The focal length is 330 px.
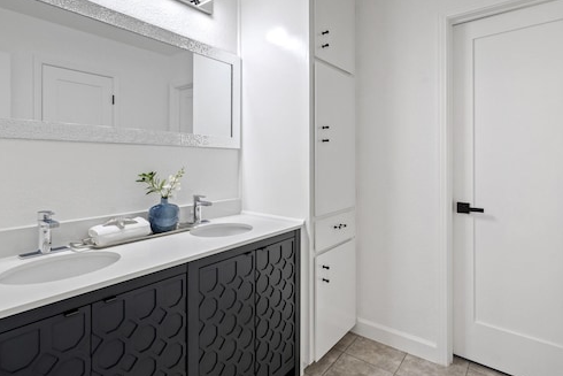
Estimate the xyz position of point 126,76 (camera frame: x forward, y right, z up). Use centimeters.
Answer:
(160, -77, 56)

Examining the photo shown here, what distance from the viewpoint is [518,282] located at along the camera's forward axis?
2001 millimetres

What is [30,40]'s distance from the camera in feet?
4.15

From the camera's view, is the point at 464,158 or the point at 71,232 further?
the point at 464,158

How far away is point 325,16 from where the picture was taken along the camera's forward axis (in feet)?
6.44

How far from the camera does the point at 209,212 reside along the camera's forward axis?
6.67 ft

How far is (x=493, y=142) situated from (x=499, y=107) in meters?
0.20

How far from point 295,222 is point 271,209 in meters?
0.22

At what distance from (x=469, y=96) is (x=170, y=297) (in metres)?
1.98

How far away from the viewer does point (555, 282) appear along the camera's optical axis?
1892mm

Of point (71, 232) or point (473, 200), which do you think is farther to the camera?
point (473, 200)

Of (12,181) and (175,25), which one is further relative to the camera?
(175,25)

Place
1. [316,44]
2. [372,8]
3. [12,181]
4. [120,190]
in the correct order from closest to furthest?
1. [12,181]
2. [120,190]
3. [316,44]
4. [372,8]

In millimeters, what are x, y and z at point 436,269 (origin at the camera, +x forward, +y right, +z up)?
(2150, 942, -494)

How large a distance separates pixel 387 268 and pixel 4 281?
2075 millimetres

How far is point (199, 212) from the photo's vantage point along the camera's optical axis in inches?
74.3

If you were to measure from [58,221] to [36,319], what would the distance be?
597mm

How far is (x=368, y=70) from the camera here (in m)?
2.31

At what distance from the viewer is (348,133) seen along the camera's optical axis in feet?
7.43

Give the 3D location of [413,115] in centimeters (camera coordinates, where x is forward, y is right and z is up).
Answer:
(216, 83, 47)

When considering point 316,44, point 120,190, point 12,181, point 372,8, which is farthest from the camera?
point 372,8

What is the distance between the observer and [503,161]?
1.98 meters

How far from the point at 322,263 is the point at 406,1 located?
69.0 inches
